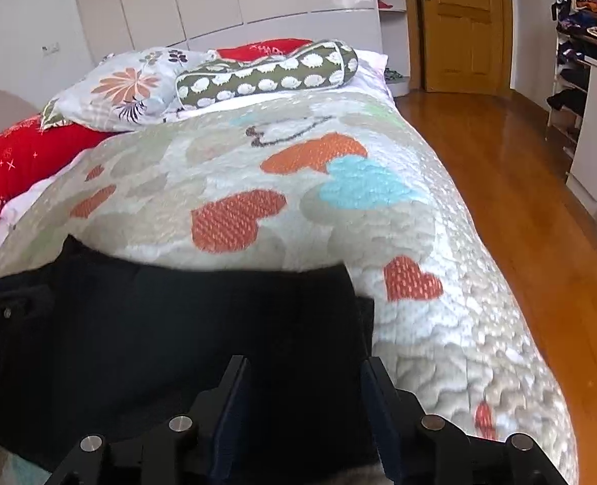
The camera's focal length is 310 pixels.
Question: Find a wooden floor. Give the pixel, then the depth in meters.
Answer: (550, 238), 0.934 metres

Question: Does the point at (163, 86) fall at a range of less than 0.3 metres from the camera?
Answer: nope

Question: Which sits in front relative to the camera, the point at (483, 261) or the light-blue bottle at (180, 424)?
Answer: can't see any light-blue bottle

Question: What's the distance from my viewpoint to the point at (144, 242)? I need it in meters.
Answer: 0.291

